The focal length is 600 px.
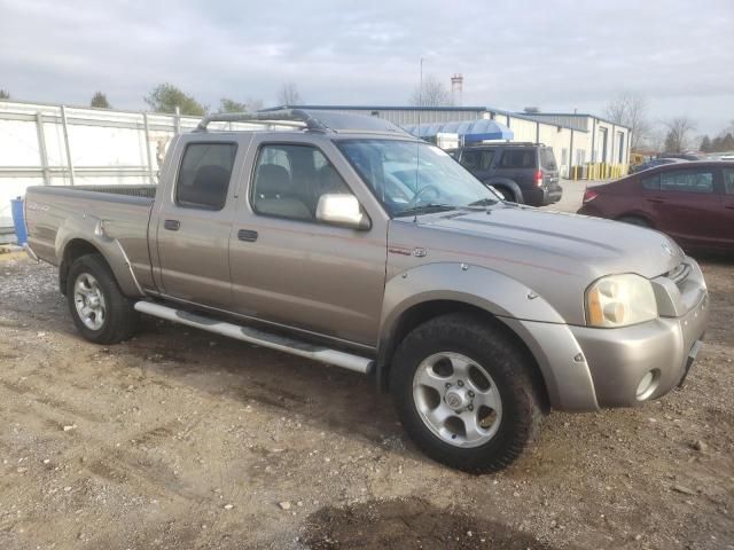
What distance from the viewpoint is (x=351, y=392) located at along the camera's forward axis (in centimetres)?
436

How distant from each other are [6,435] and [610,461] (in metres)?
3.60

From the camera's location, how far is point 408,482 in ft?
10.4

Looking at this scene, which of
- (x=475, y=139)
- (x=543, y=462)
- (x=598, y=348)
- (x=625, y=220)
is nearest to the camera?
(x=598, y=348)

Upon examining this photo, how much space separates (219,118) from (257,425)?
7.88 feet

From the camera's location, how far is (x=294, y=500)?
3.04 m

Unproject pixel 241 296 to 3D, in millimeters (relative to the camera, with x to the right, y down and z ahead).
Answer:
(-868, 147, 4180)

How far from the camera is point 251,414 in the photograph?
4.00 m

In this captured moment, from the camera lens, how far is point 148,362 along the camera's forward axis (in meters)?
4.98

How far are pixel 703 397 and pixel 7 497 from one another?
4.31 metres

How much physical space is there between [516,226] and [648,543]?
171 cm

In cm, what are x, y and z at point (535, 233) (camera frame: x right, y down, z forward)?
(92, -23, 330)

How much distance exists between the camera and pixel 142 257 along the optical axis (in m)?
4.81

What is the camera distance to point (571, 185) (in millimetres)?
39250

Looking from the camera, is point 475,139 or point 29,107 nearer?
point 29,107

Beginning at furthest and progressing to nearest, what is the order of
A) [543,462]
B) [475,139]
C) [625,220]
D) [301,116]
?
[475,139]
[625,220]
[301,116]
[543,462]

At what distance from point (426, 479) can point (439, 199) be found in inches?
68.9

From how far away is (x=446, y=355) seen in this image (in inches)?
126

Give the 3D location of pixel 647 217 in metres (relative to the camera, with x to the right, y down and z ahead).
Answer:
(4.24, -0.88, 9.14)

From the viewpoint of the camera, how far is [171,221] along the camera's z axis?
14.9 feet

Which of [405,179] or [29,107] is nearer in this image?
[405,179]

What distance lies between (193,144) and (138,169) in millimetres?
12183

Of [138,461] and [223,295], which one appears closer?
[138,461]
